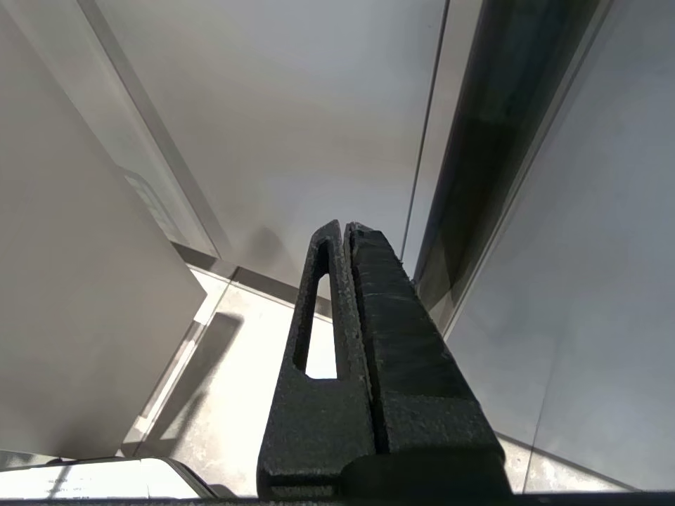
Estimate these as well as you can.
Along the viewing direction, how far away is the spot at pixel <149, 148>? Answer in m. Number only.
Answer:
0.529
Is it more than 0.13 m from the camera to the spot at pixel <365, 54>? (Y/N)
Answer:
Y.
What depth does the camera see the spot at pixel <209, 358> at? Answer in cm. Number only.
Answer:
78.7
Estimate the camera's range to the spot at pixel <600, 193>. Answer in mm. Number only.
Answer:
223
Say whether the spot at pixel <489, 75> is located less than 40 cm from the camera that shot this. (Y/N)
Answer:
Y.
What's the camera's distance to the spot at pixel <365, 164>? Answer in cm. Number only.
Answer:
39.7
